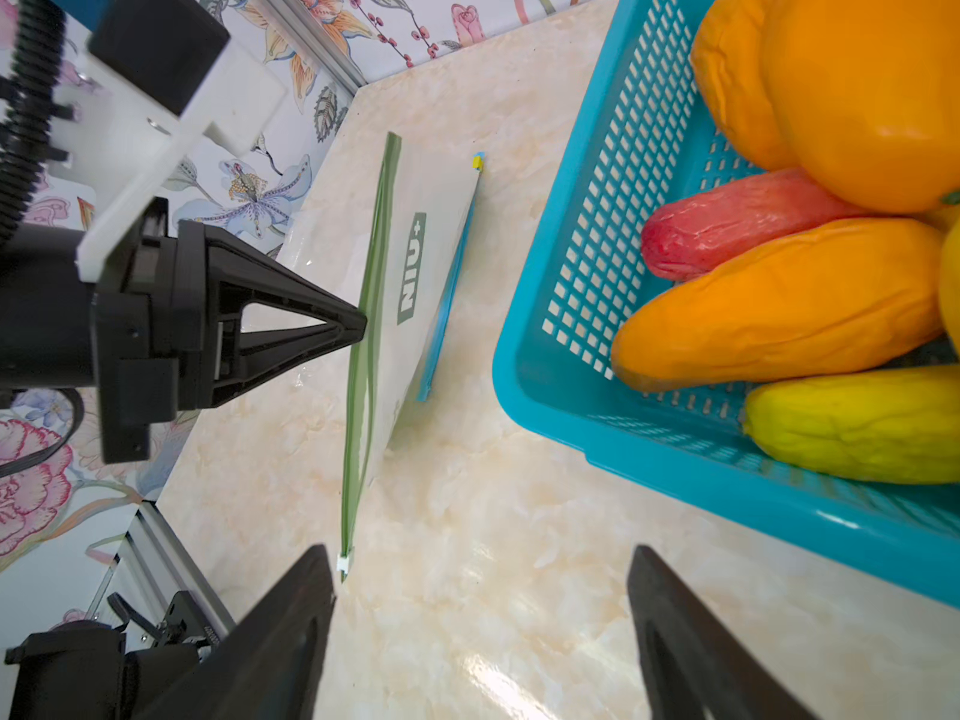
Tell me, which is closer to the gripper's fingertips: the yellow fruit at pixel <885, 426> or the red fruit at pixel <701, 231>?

The yellow fruit

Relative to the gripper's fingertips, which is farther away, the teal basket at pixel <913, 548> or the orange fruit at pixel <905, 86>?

The orange fruit

